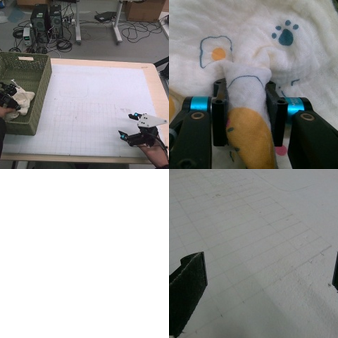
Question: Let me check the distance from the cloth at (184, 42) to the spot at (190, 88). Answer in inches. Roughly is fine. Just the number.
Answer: 1

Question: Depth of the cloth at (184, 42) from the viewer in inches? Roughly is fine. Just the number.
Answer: 4

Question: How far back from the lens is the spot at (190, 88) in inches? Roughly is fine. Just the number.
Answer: 4

